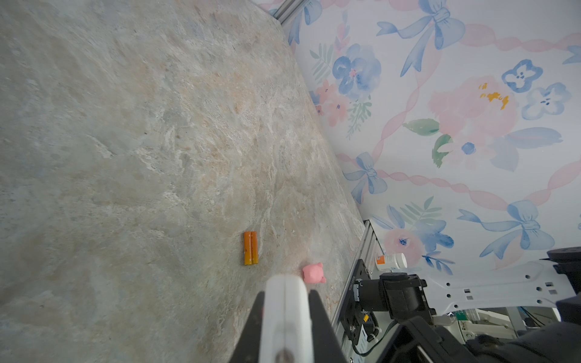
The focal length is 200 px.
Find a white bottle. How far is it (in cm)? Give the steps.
Position in the image: (391, 261)
Opposite edges: (375, 264), (405, 260)
Size in pixels = √((405 − 375)² + (264 − 260)²) = 30 px
Physical size ≈ 8.8 cm
Distance = focal length × physical size / size in pixels = 200 × 8.8 / 30 = 58.7 cm
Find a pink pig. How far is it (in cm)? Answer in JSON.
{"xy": [313, 273], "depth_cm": 36.3}
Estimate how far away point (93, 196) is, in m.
0.18
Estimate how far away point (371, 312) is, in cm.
49.6
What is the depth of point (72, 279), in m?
0.16
